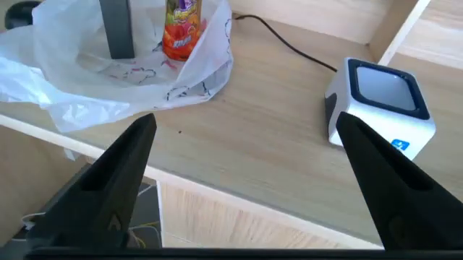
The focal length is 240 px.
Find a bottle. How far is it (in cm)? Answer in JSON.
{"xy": [182, 29], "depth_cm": 32.1}
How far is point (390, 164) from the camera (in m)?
0.093
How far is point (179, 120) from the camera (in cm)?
24.8
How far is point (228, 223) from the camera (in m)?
0.235
